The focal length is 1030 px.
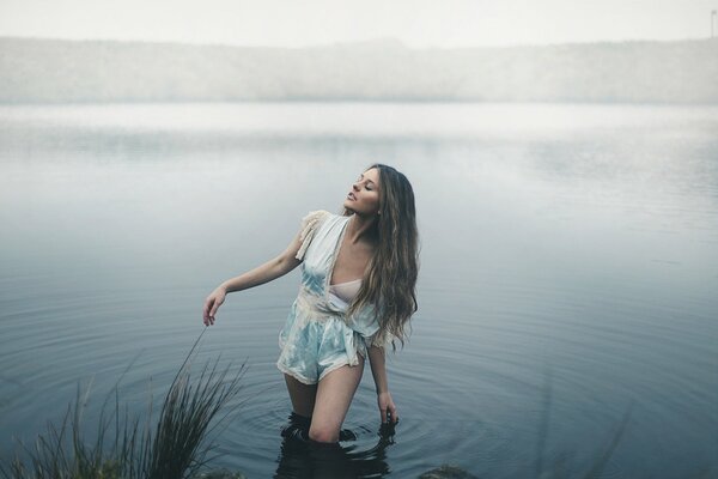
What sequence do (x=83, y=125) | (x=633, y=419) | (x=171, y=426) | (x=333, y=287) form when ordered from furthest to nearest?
(x=83, y=125)
(x=633, y=419)
(x=333, y=287)
(x=171, y=426)

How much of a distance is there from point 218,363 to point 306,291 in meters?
1.69

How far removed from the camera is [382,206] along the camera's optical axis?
4012mm

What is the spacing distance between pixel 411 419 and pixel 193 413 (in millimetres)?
1488

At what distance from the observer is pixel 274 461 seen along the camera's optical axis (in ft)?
13.9

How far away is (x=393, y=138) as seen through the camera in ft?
110

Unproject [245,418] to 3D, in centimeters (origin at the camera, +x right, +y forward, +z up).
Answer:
(-52, 477, -83)

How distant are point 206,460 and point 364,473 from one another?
0.63 metres

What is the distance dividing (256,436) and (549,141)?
1146 inches

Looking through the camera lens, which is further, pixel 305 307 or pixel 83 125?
pixel 83 125

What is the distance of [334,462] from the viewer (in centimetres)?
421

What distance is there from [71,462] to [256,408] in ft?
3.78

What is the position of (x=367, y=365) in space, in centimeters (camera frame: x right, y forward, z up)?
(5, 586, -71)

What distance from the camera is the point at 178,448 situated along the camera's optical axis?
11.6ft

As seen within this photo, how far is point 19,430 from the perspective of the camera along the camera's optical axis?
4555mm

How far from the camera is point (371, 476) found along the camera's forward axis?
162 inches

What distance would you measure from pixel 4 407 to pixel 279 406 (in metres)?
1.30

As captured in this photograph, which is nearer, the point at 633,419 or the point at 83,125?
the point at 633,419

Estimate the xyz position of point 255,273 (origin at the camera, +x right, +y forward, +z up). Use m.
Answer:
(-0.42, 4.16, -0.14)

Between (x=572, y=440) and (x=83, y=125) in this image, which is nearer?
(x=572, y=440)

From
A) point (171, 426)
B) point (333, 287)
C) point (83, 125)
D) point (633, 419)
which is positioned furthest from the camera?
point (83, 125)

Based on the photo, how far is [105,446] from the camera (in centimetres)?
434

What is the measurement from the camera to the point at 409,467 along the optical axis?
13.8ft
